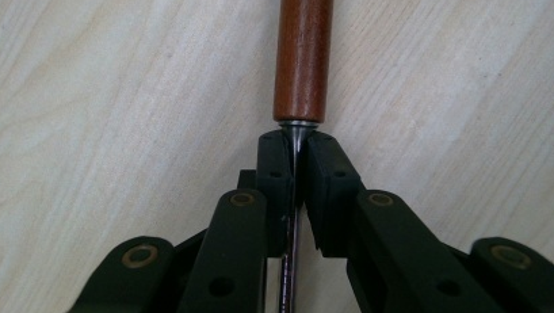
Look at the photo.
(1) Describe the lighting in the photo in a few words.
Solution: Soft and slightly dim
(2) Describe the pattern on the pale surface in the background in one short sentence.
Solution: It has a light wood-grain pattern with fine streaks.
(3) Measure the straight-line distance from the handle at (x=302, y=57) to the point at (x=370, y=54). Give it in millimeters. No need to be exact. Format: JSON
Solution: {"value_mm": 37}
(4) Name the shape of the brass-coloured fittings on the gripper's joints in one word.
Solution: Round
